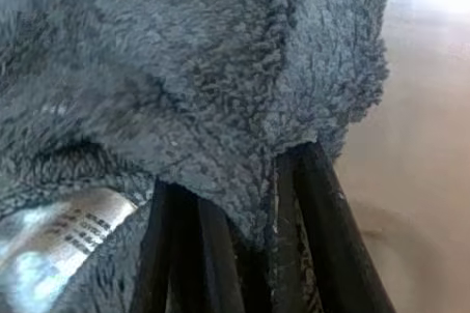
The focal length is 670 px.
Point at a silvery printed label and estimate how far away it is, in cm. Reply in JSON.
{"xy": [53, 246], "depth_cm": 12.5}
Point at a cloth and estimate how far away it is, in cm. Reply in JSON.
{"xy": [142, 36], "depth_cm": 11.1}
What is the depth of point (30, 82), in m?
0.115
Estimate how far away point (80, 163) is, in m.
0.119
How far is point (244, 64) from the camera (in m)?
0.110
